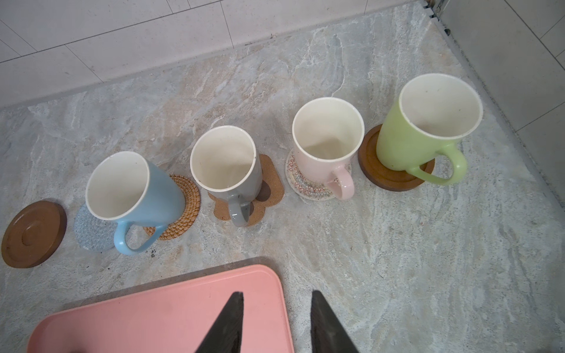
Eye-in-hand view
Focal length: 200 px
The side-to-side move that centers the gripper on the light blue mug is 20.7 centimeters left.
Along the gripper's pointing direction, the cream woven coaster seen at (x=308, y=189) lies ahead of the fingertips by 22.1 centimeters.
Depth-wise, along the approach, the wooden disc lies in front of the fingers by 21.7 centimeters.
The depth of the rattan coaster seen at (x=189, y=208) is 33.5 centimeters.
The fingertips would draw level with the paw coaster seen at (x=269, y=189) after a forward move of 22.9 centimeters.
Looking down the gripper's axis, the fingertips are behind the light blue mug by 19.2 centimeters.
